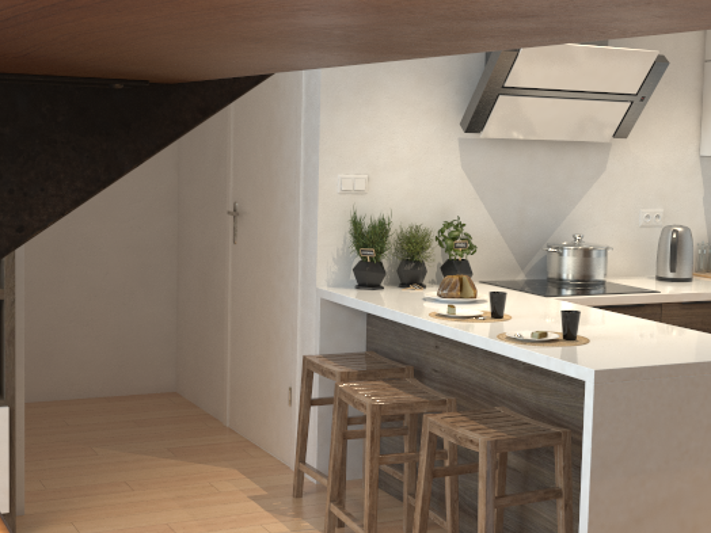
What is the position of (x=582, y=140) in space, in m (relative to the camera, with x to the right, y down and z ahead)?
(1.06, -0.59, 5.58)

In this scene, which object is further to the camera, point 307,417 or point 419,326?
point 307,417

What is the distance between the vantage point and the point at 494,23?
425 mm

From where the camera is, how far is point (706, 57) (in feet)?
19.4

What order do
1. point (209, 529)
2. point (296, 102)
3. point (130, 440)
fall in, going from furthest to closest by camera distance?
1. point (130, 440)
2. point (296, 102)
3. point (209, 529)

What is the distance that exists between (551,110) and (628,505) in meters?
2.34

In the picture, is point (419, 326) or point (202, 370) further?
point (202, 370)

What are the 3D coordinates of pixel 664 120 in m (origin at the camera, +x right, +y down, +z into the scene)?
(1.52, -0.72, 5.86)

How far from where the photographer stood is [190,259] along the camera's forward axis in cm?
673

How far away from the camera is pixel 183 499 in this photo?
4952 millimetres

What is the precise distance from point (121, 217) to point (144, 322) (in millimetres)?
610

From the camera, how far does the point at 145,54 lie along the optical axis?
658 mm

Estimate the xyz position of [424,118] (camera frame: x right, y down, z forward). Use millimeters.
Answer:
(302, -652, 5287)

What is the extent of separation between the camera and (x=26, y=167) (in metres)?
0.97

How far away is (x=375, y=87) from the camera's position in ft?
17.0

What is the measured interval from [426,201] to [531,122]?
1.95 feet

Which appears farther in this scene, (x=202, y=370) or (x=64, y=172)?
(x=202, y=370)

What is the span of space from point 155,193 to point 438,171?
2131mm

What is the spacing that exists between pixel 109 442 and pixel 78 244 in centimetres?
134

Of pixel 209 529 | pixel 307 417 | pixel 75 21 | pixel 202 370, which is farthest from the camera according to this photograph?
pixel 202 370

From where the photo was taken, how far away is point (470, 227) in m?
5.45

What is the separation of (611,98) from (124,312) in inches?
119

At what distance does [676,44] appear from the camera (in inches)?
230
